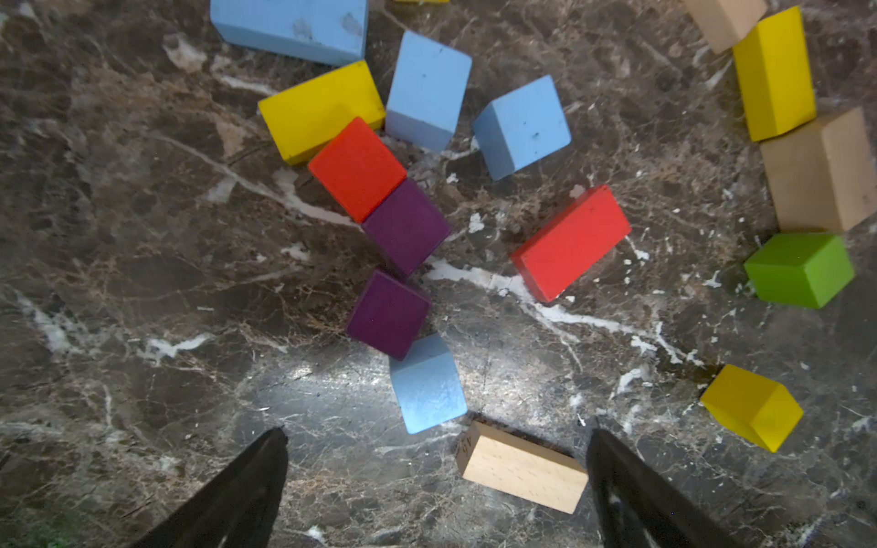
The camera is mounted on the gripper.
> From the camera's view, which of right or left makes the statement 'the purple cube near (406,225) lies to the ___ of the orange-red block near (589,229)' untrue?
[1] right
[2] left
[1] right
> If you slide a sheet of paper up over the printed photo from its bottom edge, which of the purple cube near (406,225) or the light blue building block near (315,31) gets hidden first?
[1] the light blue building block
[2] the purple cube
[2] the purple cube
> Drawing a vertical line through the purple cube near (406,225), how many of the orange-red block near (589,229) and the purple cube near (406,225) lie strictly to its right in the picture: none or one?
[1] none
[2] one
[2] one
